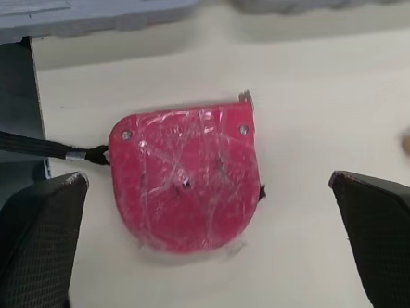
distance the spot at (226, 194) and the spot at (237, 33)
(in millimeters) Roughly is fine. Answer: Straight-line distance, the spot at (226, 194) to the spot at (237, 33): 72 millimetres.
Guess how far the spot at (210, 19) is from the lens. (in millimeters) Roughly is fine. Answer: From where the picture was taken, the spot at (210, 19) is about 160 millimetres away.
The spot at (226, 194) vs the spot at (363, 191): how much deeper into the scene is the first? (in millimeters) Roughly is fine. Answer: Subtracting the depth of the spot at (363, 191) from that of the spot at (226, 194) gives 50 millimetres.
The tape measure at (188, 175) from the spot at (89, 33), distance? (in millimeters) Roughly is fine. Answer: The distance of the tape measure at (188, 175) from the spot at (89, 33) is about 74 millimetres.
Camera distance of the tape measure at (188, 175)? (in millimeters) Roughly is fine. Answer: Seen from the camera, the tape measure at (188, 175) lies at a depth of 137 millimetres.
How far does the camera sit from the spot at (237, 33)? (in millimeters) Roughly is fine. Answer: Relative to the camera, the spot at (237, 33) sits at a depth of 161 millimetres.
